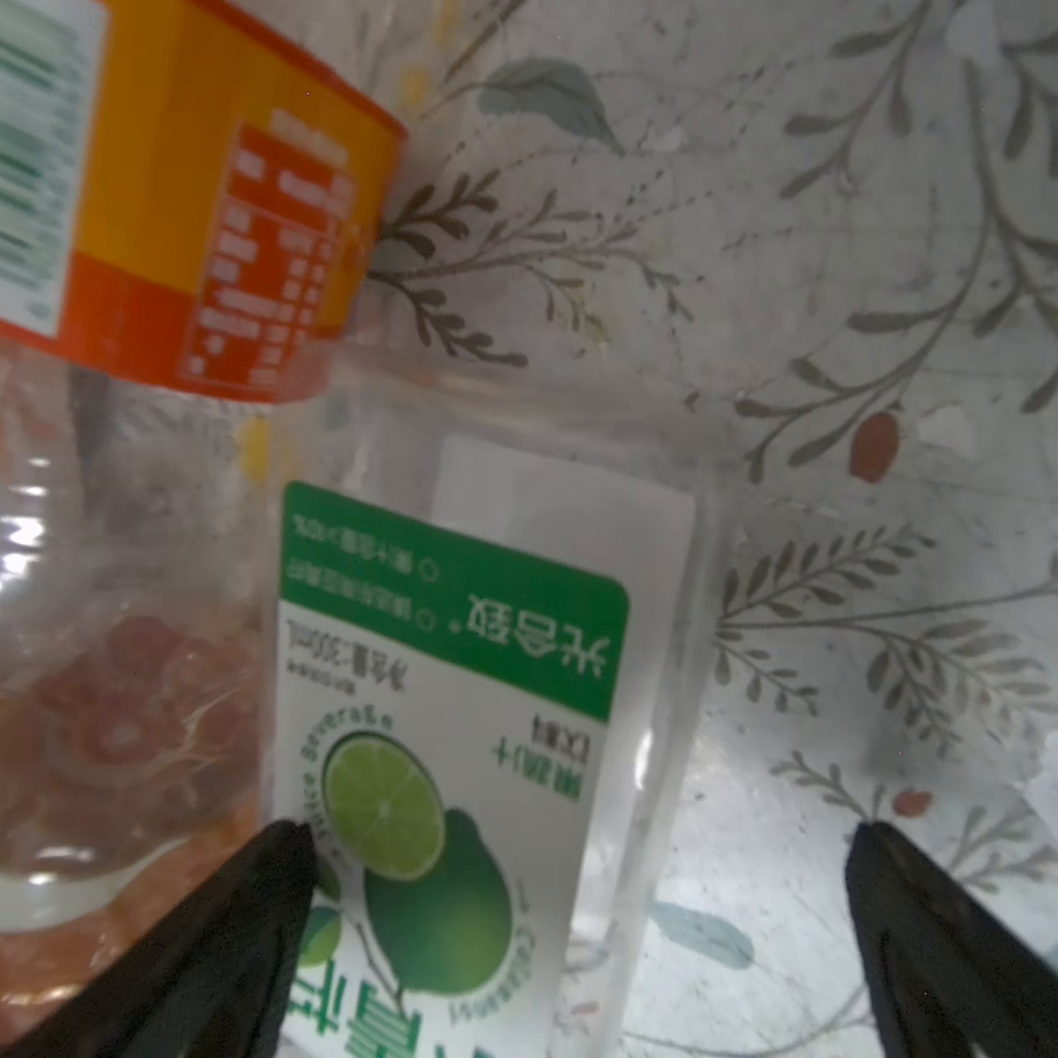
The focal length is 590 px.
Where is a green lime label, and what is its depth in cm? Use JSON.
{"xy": [511, 614], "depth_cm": 7.5}
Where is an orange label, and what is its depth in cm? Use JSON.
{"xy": [135, 170], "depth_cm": 6.5}
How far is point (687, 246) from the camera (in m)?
0.100
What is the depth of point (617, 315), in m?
0.105
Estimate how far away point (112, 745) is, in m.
0.093
